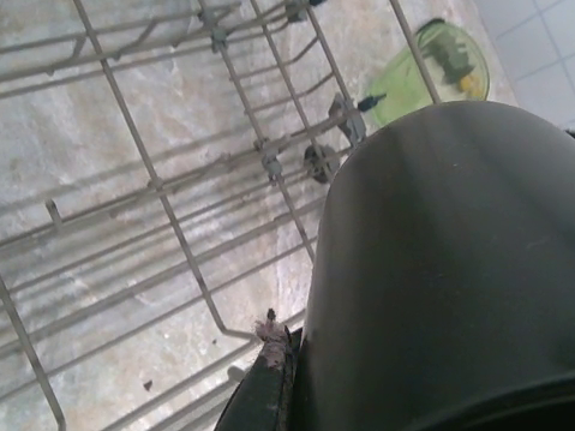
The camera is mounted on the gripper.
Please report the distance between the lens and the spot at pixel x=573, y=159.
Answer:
90 mm
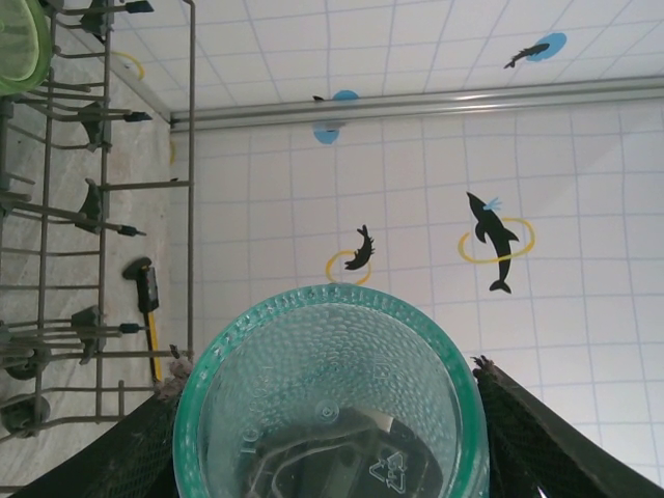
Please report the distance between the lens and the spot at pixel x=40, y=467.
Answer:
373 mm
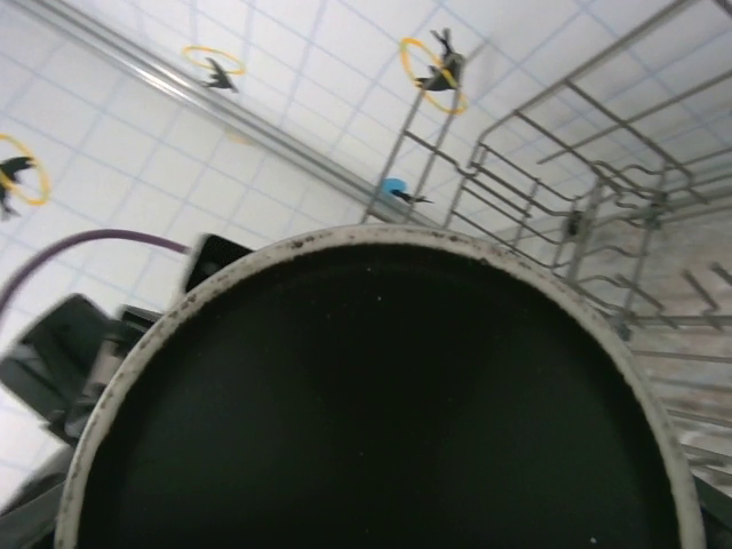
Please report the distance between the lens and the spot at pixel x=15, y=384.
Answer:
277 mm
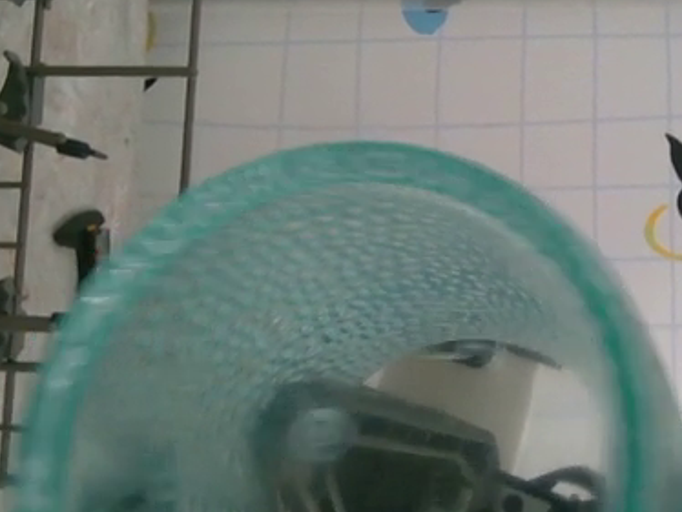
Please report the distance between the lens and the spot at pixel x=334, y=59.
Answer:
750 mm
